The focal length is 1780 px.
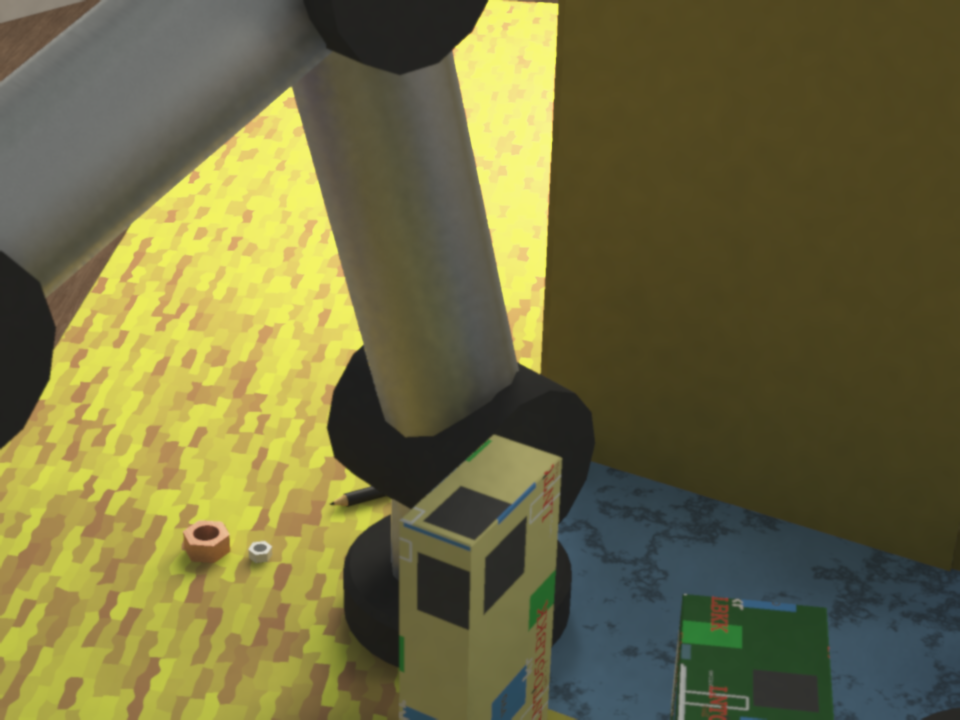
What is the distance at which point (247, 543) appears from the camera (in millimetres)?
1134

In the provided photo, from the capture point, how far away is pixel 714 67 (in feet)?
3.439

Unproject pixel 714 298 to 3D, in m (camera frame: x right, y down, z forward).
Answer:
(0.147, -0.039, 1.119)

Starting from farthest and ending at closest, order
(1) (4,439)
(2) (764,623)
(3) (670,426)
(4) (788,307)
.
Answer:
(3) (670,426)
(4) (788,307)
(2) (764,623)
(1) (4,439)

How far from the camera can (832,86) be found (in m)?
1.018

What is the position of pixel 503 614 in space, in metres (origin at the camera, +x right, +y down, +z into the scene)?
(0.012, 0.125, 0.875)

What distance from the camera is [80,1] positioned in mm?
4750

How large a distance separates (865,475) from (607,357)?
0.183 metres

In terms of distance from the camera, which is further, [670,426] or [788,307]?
[670,426]

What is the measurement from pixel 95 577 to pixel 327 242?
1.560ft

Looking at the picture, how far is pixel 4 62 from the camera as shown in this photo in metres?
4.361

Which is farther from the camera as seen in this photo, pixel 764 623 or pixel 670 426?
pixel 670 426

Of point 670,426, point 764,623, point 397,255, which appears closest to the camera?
point 764,623

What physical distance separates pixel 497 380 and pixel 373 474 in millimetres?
101

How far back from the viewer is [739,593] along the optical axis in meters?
1.102

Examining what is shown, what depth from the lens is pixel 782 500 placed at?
1.163 m

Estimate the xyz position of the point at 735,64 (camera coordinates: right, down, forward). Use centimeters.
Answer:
(14.9, -17.2, 104.1)

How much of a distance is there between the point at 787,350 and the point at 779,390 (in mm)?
30

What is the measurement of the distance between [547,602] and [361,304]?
0.595ft

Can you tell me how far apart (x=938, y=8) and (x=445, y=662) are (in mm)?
442

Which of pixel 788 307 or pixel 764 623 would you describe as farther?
pixel 788 307

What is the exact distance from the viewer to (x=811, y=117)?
103.3 centimetres

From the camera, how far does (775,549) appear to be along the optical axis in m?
1.142
